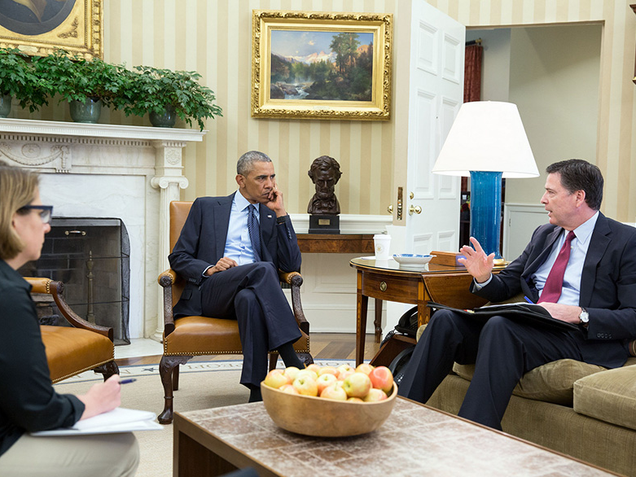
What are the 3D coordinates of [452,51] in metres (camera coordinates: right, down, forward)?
(0.96, -1.33, 4.80)

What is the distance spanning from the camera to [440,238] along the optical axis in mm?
4776

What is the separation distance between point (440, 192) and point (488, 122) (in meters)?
1.47

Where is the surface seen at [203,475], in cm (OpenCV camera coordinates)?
(-32, 66, 189)

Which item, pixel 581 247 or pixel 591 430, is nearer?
pixel 591 430

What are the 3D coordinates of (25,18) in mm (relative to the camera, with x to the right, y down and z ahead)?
(-1926, -1451, 4458)

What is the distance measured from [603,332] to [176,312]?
1.93 meters

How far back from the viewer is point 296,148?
5.13m

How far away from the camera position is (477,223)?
10.9 feet

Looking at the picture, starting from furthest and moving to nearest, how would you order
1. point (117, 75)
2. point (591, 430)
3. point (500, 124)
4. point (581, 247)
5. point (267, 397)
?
point (117, 75)
point (500, 124)
point (581, 247)
point (591, 430)
point (267, 397)

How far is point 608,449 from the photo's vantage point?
6.90ft

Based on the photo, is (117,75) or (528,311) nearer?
(528,311)

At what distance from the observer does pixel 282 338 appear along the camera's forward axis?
2950mm

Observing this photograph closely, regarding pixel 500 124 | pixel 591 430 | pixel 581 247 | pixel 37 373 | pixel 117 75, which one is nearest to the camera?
pixel 37 373

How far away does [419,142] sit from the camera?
176 inches

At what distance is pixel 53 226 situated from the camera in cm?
459

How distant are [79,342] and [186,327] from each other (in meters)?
0.46

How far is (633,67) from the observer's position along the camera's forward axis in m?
4.72

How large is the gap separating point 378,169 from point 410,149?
88 centimetres

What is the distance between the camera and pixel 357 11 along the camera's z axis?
507 cm

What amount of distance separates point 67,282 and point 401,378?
9.53 ft

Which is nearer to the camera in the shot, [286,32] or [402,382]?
[402,382]

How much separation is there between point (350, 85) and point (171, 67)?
52.2 inches
